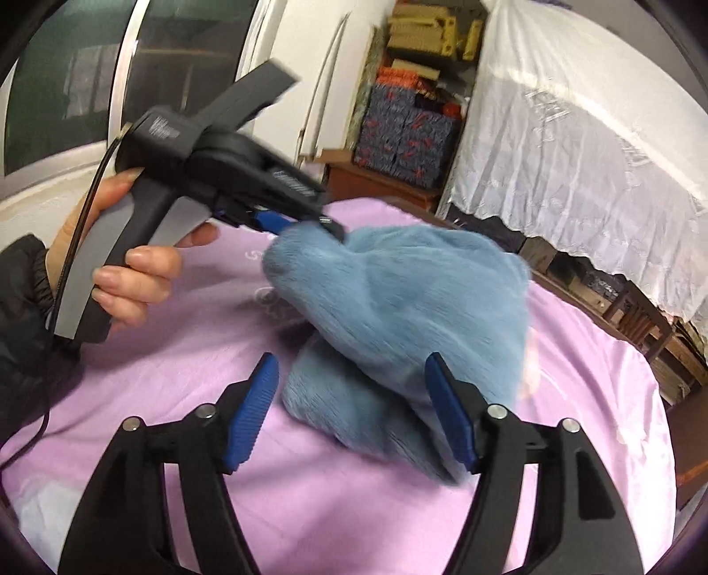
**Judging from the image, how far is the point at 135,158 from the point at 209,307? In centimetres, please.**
16.1 cm

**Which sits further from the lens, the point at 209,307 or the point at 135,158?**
the point at 209,307

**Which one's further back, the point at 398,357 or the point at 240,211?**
the point at 240,211

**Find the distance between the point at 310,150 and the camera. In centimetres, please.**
124.1 cm

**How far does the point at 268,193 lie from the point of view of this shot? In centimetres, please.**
12.8 cm

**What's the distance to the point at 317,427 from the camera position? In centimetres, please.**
15.4 cm

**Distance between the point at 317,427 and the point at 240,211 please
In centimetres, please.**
16.3 cm

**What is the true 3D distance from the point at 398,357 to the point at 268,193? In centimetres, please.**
10.4 cm

